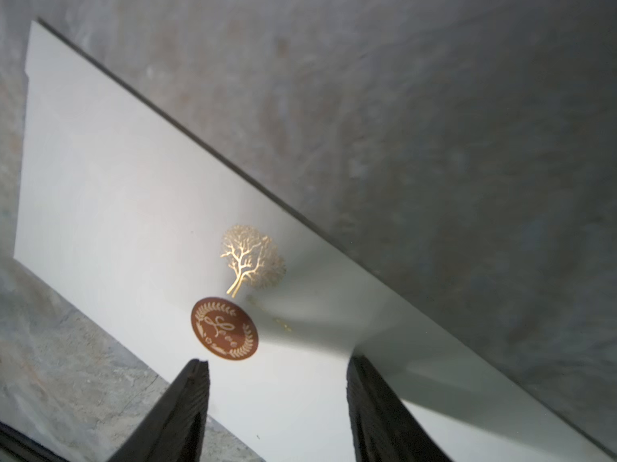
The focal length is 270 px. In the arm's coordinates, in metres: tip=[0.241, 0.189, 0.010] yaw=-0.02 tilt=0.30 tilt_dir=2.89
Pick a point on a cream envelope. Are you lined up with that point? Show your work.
Cream envelope: pixel (130, 231)
Spot straight below the gripper: (283, 345)
Offset right in the picture ≈ -0.064 m
Offset up in the picture ≈ 0.038 m
Picture right, in the arm's axes = (cos(yaw), sin(yaw)) = (cos(-0.02), sin(-0.02)) = (1.000, -0.020)
Picture up, in the arm's axes = (-sin(yaw), cos(yaw)) = (0.020, 1.000)
Move = offset right * picture right + offset up * picture up = -0.064 * (1.000, -0.020) + 0.038 * (0.020, 1.000) = (-0.063, 0.039) m
Goal = tip + move = (0.241, 0.189) + (-0.063, 0.039) = (0.178, 0.228) m
Length of the move = sqrt((-0.063)^2 + 0.039^2) = 0.074 m
Lined up (within 0.02 m)? 0.074 >= 0.02, so no
